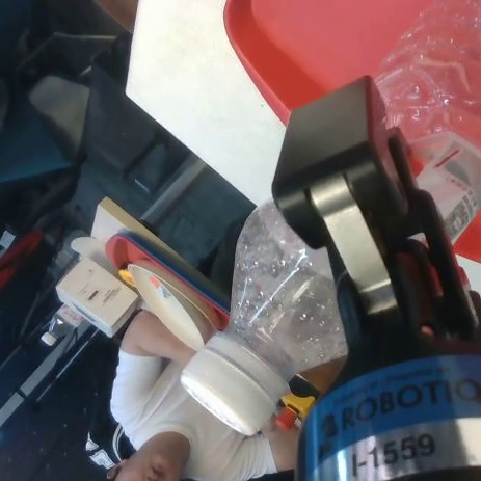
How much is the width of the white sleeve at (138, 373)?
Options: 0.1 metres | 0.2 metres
0.1 metres
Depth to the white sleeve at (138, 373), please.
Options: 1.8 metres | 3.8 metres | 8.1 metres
1.8 metres
